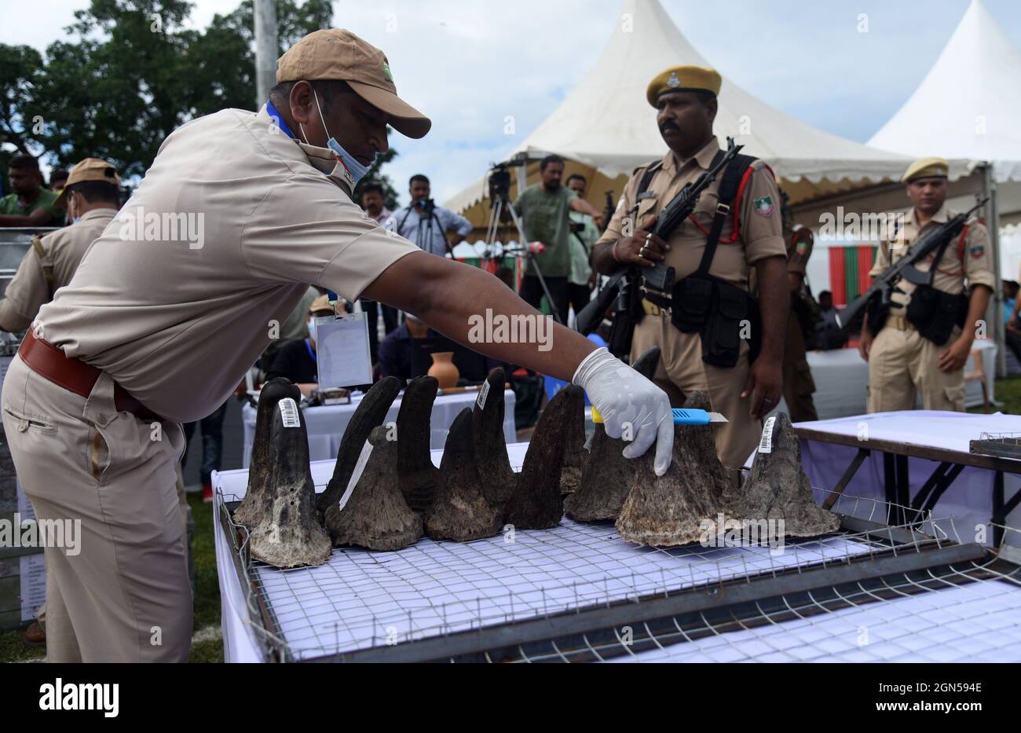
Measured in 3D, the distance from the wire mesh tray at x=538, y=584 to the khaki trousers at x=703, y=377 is 1.27m.
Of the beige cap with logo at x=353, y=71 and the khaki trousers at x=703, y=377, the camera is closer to the beige cap with logo.
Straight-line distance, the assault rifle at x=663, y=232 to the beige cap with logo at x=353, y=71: 1.23m.
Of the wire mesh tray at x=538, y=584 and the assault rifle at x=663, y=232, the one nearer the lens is the wire mesh tray.
